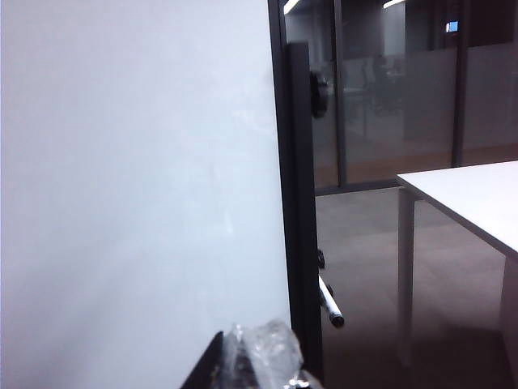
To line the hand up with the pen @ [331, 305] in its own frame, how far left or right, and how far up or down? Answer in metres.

0.086 to the right; 0.267 down

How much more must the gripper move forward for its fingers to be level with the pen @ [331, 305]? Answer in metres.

0.249

